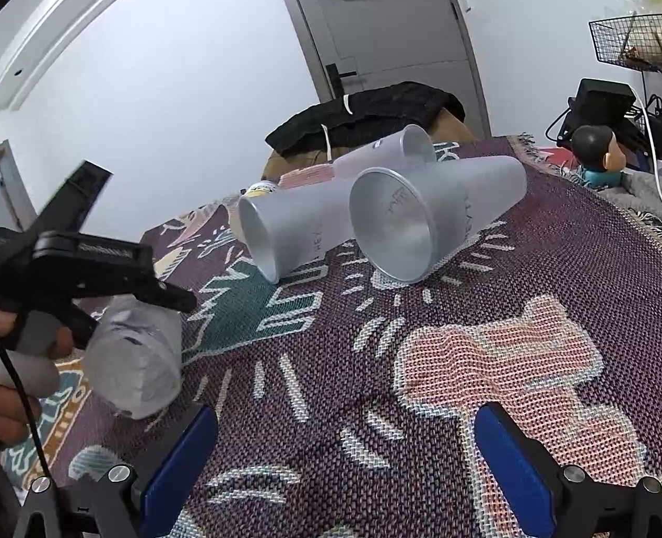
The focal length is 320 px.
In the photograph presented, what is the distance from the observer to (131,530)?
40mm

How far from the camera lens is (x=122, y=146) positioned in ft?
5.862

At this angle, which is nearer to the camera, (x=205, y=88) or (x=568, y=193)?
(x=568, y=193)

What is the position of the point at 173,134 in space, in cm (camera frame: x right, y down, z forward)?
(-99.7, -89.0, 175.5)

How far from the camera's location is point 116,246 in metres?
0.167

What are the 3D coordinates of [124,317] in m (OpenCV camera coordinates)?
(-0.135, 0.026, 0.177)

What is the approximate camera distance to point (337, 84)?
1.565 m

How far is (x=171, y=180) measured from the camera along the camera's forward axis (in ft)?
6.286

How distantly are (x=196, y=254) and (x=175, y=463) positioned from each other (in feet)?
1.512

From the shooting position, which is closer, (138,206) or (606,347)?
(606,347)

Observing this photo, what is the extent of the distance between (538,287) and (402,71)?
1.740 metres

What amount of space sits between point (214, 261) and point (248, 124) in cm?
158.4

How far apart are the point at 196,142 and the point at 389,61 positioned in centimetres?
122.2

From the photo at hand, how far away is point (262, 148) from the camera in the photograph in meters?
1.794

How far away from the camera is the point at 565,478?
51 millimetres

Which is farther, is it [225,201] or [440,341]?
[225,201]

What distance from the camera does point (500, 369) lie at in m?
0.141

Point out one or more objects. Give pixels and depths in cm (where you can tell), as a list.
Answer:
- wire basket [653,45]
- woven purple rug [523,322]: 15.9 cm
- small figurine [596,157]: 25.0 cm
- grey door [382,24]
- black coat [366,113]: 72.7 cm
